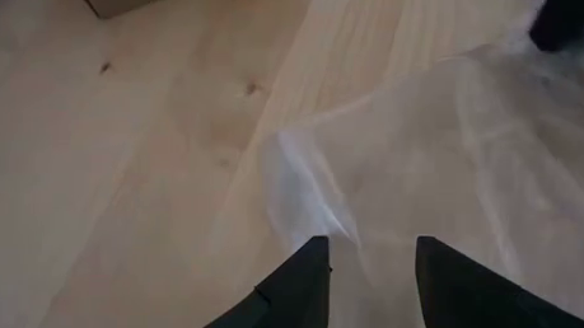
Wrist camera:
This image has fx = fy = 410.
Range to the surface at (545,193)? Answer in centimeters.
About 13.1 cm.
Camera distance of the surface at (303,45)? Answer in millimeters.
About 184 mm.
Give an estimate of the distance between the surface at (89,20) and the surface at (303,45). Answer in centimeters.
About 11.0 cm.
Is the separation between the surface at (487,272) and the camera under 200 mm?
Yes.
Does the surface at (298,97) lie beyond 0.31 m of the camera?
No.
